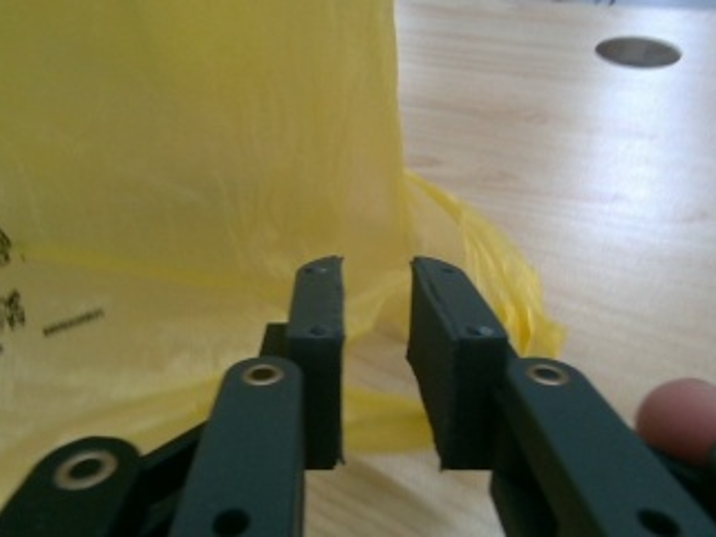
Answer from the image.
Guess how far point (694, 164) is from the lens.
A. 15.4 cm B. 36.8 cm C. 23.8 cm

C.

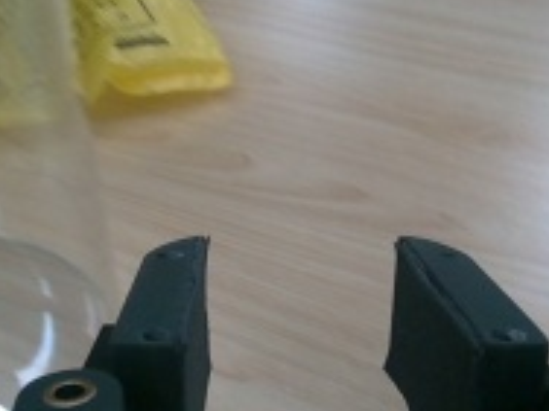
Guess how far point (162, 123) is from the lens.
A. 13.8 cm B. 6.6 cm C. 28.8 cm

C.

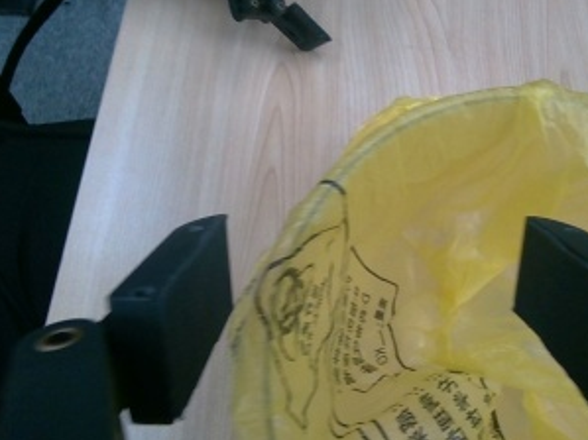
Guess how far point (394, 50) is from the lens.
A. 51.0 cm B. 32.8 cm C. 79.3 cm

B.

